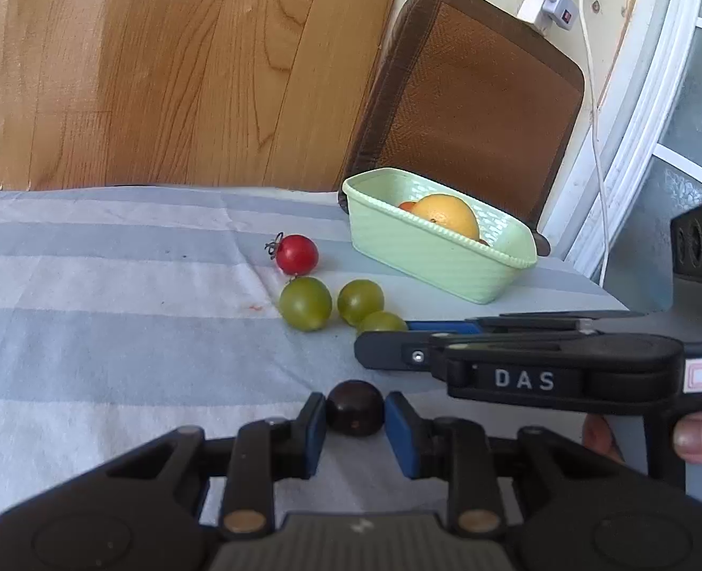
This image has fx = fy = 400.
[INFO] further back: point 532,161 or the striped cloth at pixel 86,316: Point 532,161
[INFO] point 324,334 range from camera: 219 millimetres
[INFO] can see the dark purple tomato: Yes
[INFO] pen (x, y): No pen in view
